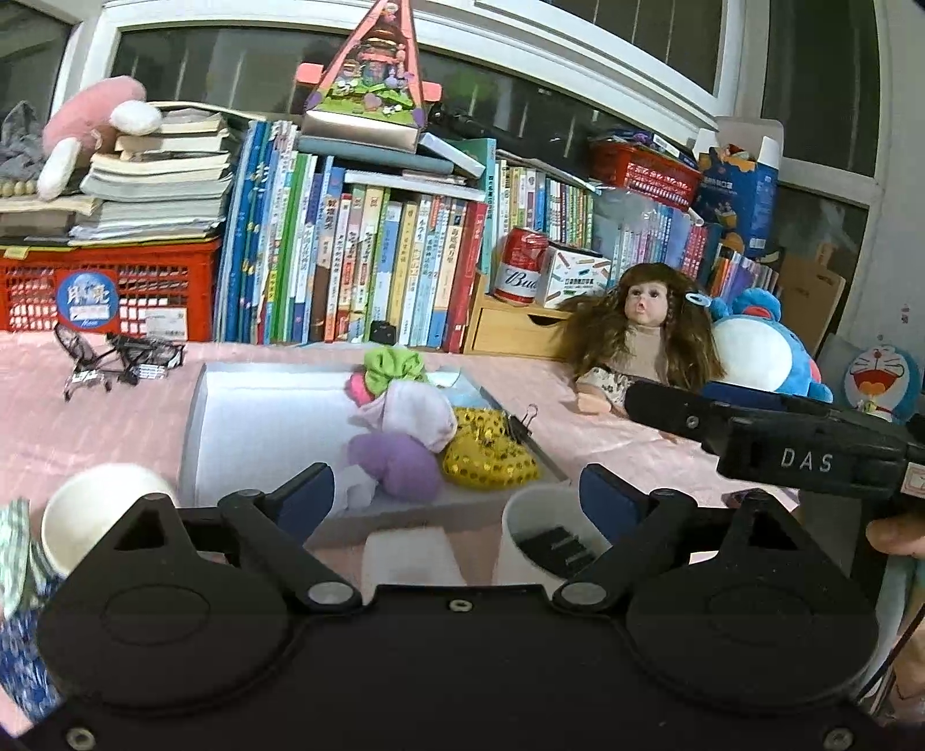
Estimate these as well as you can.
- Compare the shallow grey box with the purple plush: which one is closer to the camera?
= purple plush
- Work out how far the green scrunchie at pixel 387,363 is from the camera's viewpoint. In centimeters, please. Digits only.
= 40.7
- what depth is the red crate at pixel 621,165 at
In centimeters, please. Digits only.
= 69.3
